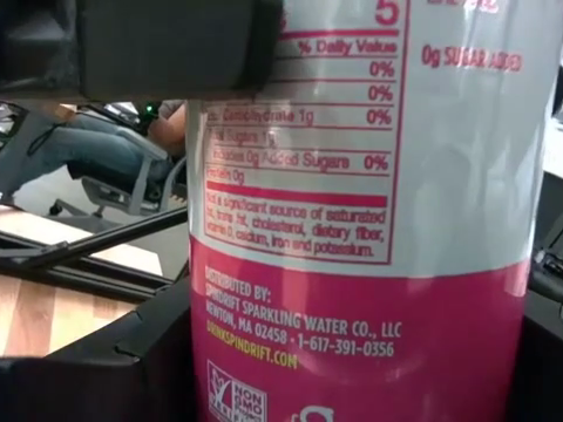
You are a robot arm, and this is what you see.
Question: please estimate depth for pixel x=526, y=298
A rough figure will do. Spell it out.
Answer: eight centimetres

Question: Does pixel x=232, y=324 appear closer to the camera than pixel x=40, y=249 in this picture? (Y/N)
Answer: Y

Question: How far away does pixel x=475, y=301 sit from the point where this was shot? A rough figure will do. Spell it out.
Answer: six centimetres

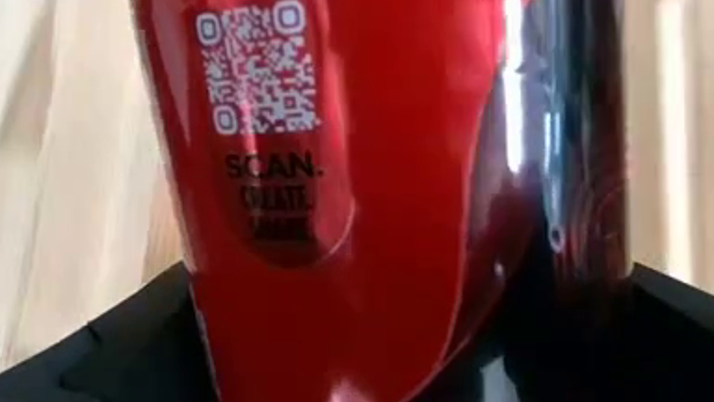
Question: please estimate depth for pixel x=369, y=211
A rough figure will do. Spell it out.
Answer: seven centimetres

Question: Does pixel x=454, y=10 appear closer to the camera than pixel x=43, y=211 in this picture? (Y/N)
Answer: Y

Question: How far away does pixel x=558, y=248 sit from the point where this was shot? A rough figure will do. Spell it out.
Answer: seven centimetres

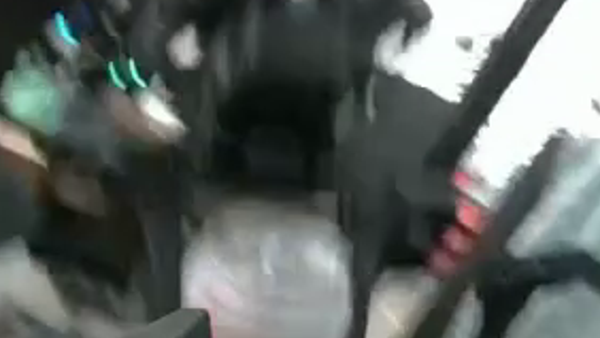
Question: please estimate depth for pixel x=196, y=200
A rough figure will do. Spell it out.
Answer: twenty-nine centimetres

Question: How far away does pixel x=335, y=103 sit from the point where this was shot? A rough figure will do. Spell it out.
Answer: thirty-one centimetres

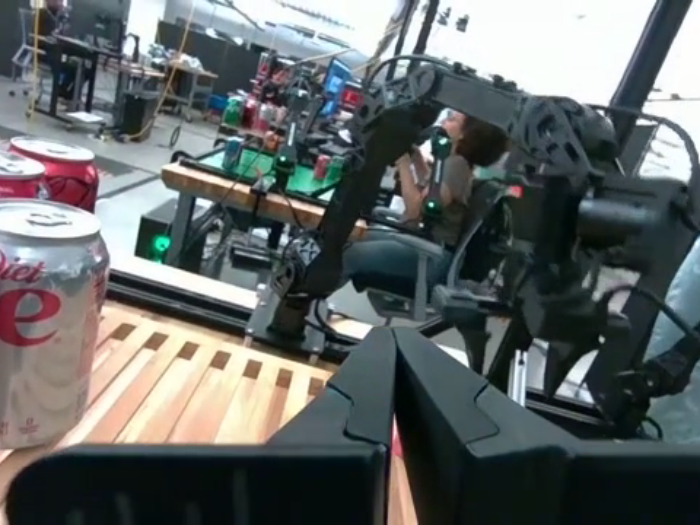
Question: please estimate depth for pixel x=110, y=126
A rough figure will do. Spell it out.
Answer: four hundred ninety-five centimetres

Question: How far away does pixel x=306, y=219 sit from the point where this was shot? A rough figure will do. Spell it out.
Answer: one hundred sixty-five centimetres

